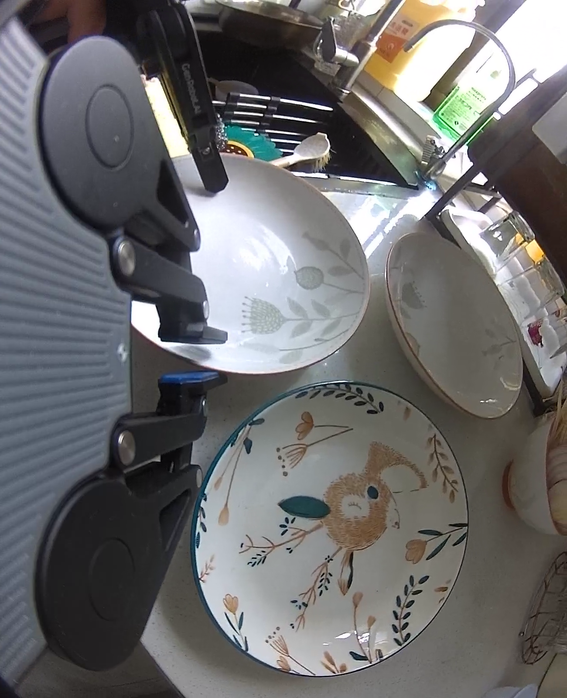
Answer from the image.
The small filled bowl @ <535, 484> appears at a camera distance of 19.6 cm.
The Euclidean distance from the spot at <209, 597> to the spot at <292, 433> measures 10.3 cm.
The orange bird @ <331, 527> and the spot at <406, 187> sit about 42.5 cm from each other.
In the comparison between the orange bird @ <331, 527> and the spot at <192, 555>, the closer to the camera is the spot at <192, 555>.
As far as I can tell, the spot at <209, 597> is 11.4 cm from the camera.
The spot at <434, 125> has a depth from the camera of 47.4 cm.
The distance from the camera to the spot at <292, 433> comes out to 18.3 cm.
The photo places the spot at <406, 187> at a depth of 39.5 cm.
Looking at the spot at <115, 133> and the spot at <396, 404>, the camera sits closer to the spot at <115, 133>.
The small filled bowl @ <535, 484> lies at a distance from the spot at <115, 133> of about 31.3 cm.
